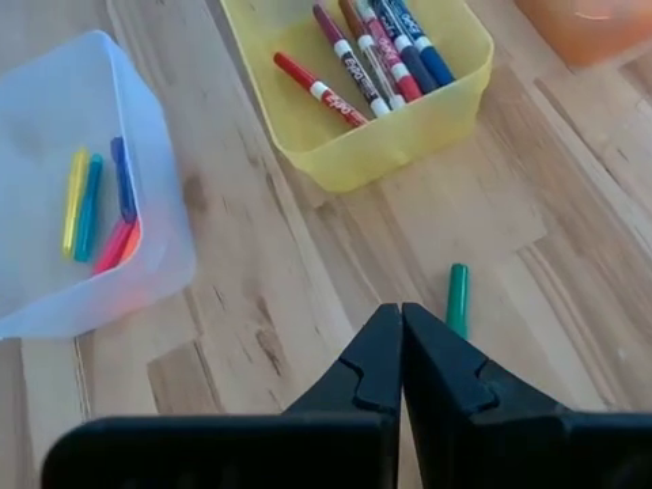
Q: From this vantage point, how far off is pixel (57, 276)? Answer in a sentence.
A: The distance from the camera to pixel (57, 276) is 33cm.
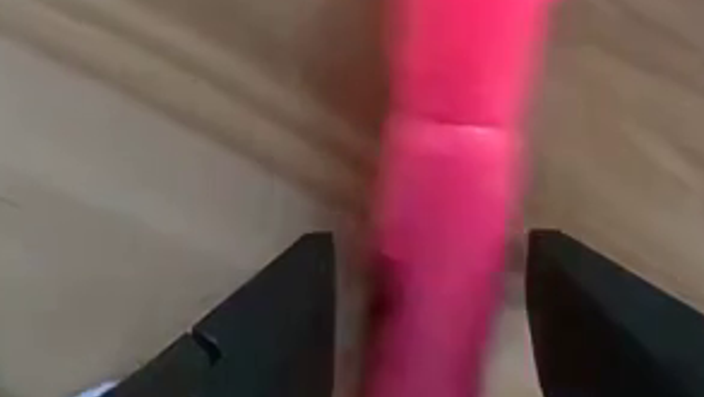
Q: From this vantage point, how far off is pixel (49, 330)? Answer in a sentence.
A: The distance from the camera to pixel (49, 330) is 12cm.
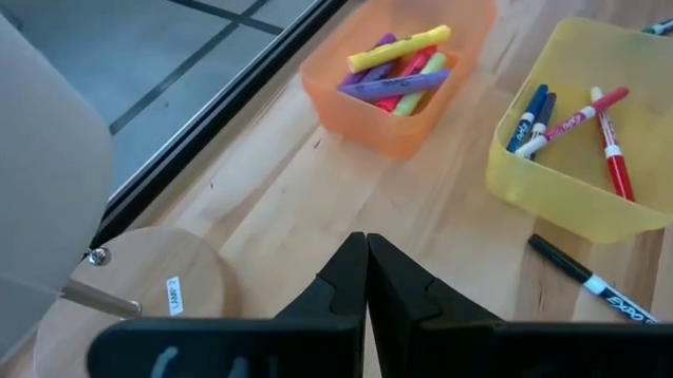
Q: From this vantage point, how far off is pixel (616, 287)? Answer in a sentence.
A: The distance from the camera to pixel (616, 287) is 25cm.
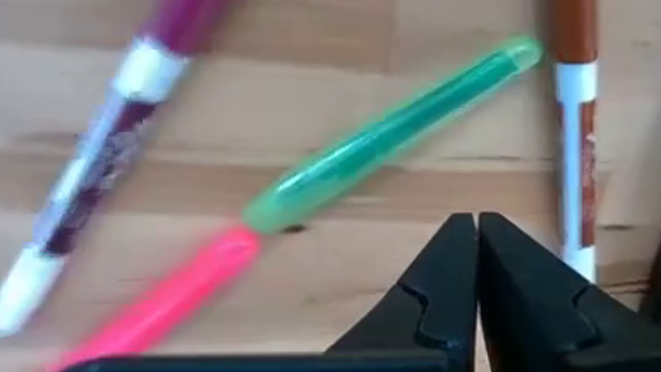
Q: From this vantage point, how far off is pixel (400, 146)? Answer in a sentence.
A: The distance from the camera to pixel (400, 146) is 15cm.
